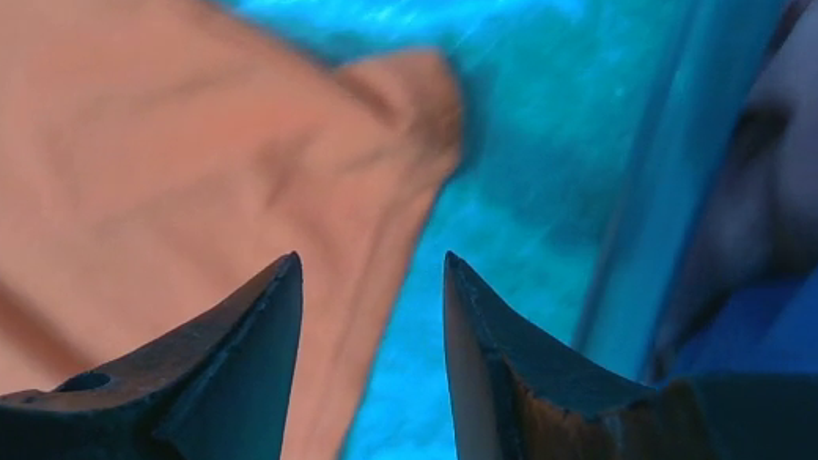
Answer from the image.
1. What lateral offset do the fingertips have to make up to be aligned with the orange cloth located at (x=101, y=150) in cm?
Around 9.2 cm left.
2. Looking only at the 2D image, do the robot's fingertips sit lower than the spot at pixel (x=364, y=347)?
No.
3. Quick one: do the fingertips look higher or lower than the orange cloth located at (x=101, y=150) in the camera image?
The fingertips are lower in the camera image.
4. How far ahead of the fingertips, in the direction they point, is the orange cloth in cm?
6.1 cm more.
